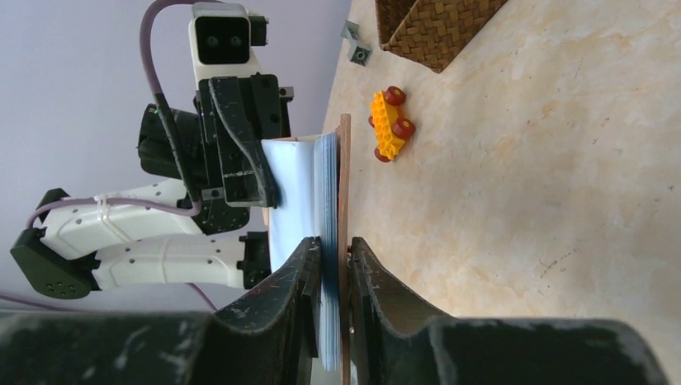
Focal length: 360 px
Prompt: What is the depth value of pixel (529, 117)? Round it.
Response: 29 centimeters

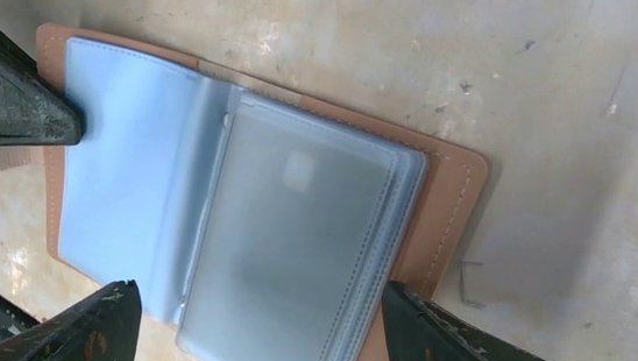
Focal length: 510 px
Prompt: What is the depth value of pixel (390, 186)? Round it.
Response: 14 centimeters

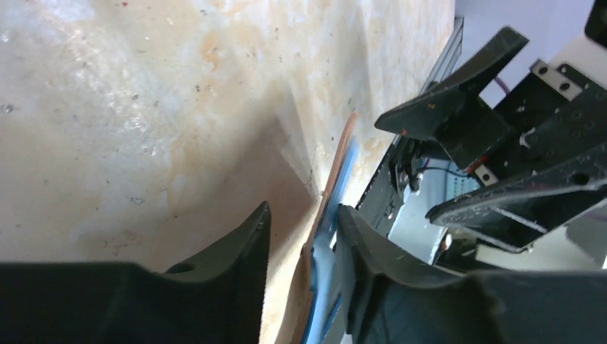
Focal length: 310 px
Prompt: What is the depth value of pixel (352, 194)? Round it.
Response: 31 centimeters

